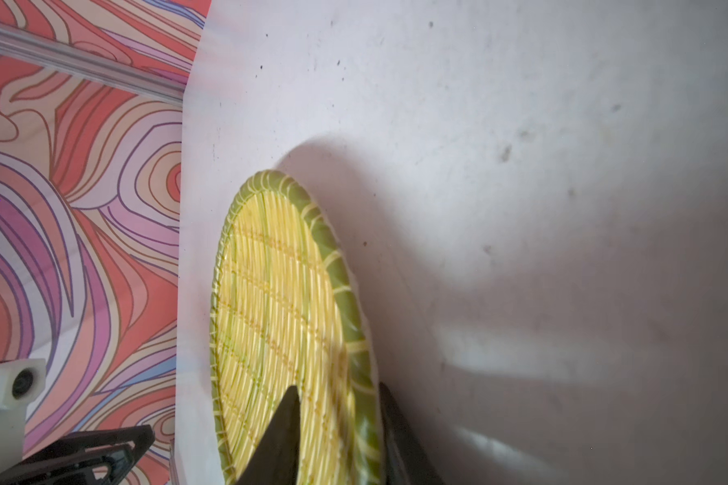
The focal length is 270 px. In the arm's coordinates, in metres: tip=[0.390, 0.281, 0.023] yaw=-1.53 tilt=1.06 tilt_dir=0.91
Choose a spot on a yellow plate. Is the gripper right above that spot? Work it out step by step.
Yellow plate: pixel (278, 295)
Where the gripper would land: (348, 402)
Error right in the image: about -0.053 m
Error up in the image: about 0.032 m
Image right, in the arm's axes = (cos(yaw), sin(yaw)) = (cos(-1.53), sin(-1.53)) = (0.041, -0.999)
Image up, in the arm's axes = (-sin(yaw), cos(yaw)) = (0.999, 0.041)
Move = error right * image right + error up * image up = -0.053 * (0.041, -0.999) + 0.032 * (0.999, 0.041) = (0.030, 0.054) m
Goal = tip + move = (0.390, 0.281) + (0.030, 0.054) = (0.420, 0.335) m
Distance to move = sqrt(0.030^2 + 0.054^2) = 0.062 m
Lined up (within 0.02 m)? 0.062 >= 0.02, so no
